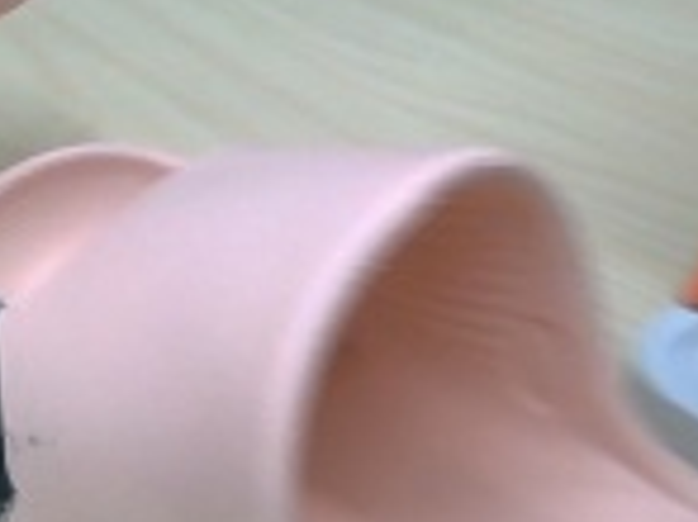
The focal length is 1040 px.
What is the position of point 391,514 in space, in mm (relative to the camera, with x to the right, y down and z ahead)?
(8, 47, 189)

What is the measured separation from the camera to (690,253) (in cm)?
28.9

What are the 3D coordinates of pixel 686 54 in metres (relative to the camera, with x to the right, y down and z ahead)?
(0.127, -0.078, 0.402)

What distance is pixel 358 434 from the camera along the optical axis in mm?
191

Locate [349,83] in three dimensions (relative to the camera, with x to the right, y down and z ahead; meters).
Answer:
(-0.001, -0.064, 0.373)

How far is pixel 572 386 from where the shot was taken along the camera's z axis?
0.604ft

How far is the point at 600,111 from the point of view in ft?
1.179

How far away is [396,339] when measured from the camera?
187 mm

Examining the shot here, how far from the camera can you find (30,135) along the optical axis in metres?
0.334

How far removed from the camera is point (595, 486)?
0.616ft

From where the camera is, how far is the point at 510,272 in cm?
17.6

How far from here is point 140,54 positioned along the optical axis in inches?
15.29
